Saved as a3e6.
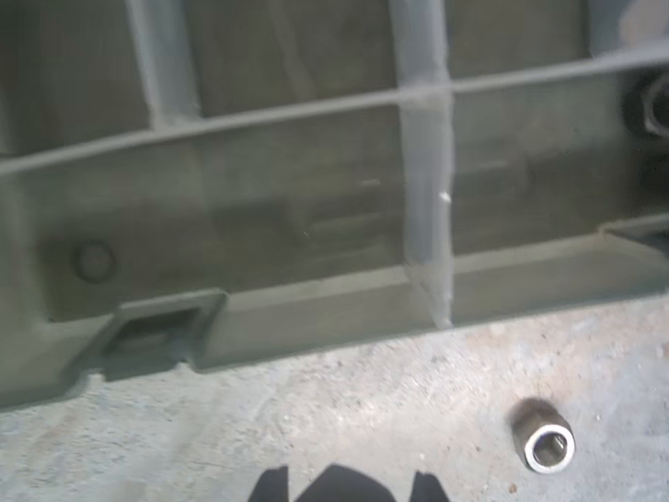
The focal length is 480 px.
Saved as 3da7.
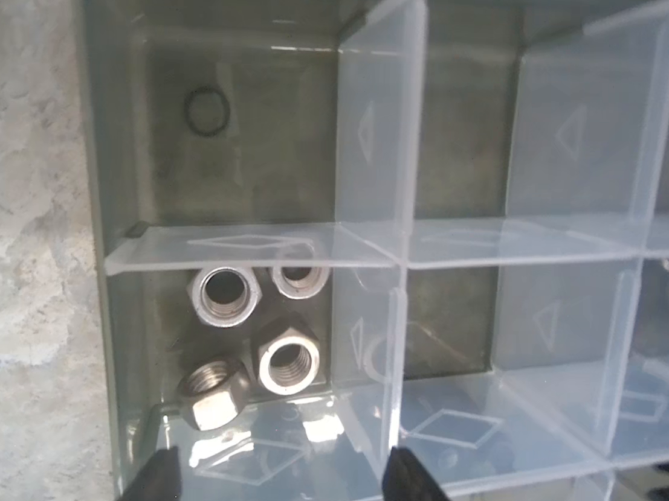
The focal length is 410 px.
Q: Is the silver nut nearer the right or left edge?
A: left
